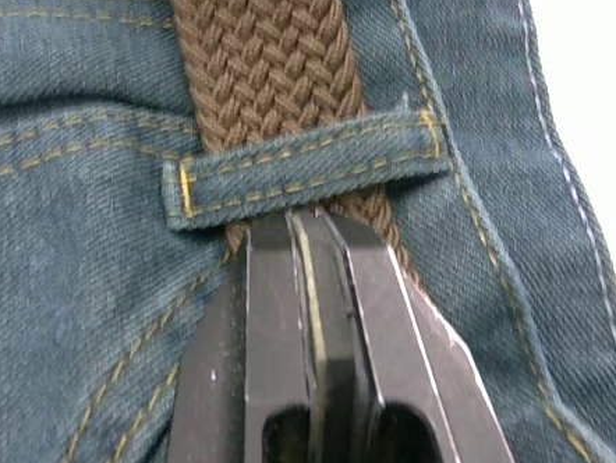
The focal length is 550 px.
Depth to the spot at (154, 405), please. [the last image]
about 7.5 centimetres
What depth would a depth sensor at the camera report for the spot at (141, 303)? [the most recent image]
about 8.6 centimetres
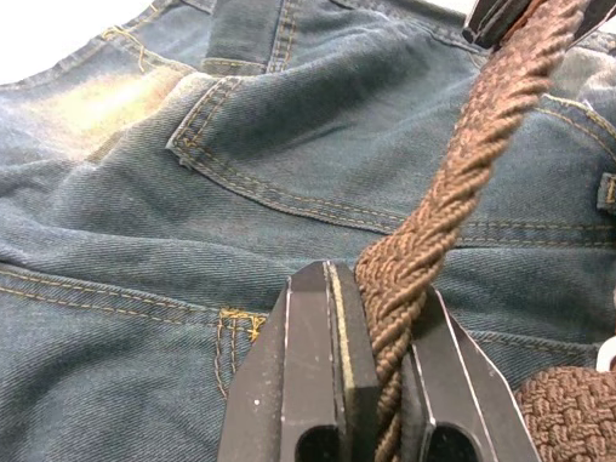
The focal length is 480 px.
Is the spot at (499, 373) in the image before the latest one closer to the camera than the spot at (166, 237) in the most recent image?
yes
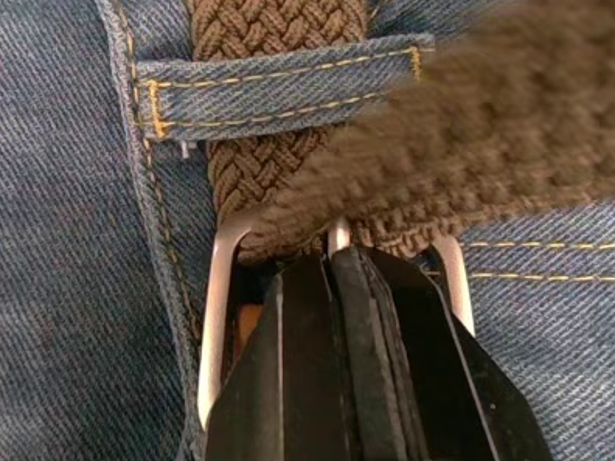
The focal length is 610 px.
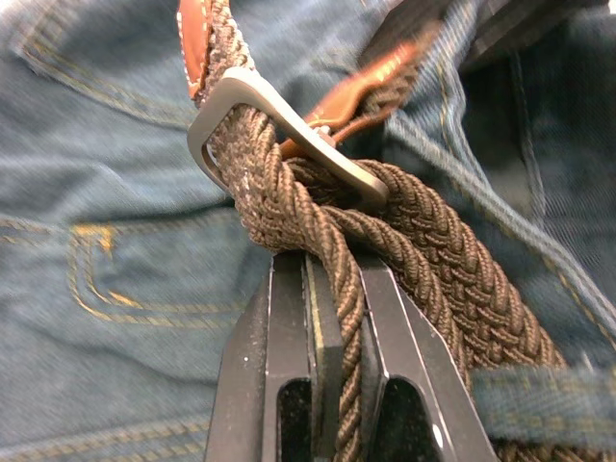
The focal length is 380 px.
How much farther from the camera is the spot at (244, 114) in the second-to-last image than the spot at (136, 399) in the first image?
2.3 centimetres
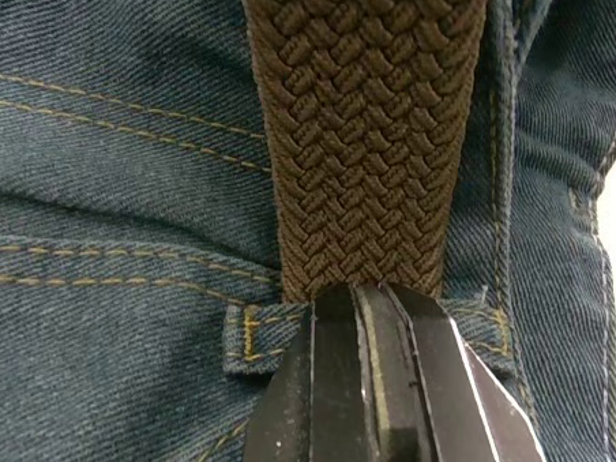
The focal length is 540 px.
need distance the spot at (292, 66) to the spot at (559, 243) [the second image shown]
about 15.5 centimetres
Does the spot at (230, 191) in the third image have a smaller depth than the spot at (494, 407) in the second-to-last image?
no
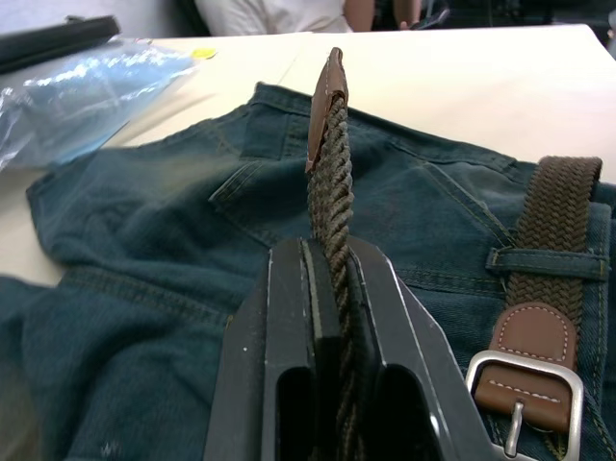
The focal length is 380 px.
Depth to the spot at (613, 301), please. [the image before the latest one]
about 10.5 centimetres
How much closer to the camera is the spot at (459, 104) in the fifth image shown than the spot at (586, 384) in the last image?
6.5 centimetres
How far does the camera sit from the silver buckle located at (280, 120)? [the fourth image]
about 7.6 centimetres
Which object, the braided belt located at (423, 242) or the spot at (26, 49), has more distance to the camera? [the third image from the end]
the spot at (26, 49)
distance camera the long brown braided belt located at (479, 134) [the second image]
about 7.1 centimetres
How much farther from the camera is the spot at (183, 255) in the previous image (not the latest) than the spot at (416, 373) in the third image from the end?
3.8 centimetres
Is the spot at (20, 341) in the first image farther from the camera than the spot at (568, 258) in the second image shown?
no
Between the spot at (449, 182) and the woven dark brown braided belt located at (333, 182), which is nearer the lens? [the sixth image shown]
the woven dark brown braided belt located at (333, 182)
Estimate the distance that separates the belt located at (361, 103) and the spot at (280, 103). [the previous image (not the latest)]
about 1.1 centimetres
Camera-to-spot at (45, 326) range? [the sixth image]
about 22.0 centimetres
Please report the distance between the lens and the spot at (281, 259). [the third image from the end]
about 7.5 centimetres
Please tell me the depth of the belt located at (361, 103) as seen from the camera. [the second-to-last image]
about 7.1 centimetres
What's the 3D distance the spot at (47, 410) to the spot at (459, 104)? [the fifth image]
about 7.3 centimetres
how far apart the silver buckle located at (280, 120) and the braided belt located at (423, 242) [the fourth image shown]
about 4.1 centimetres
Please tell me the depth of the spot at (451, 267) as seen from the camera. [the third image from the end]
about 8.1 centimetres
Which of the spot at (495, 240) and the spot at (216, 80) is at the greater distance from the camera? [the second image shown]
the spot at (216, 80)
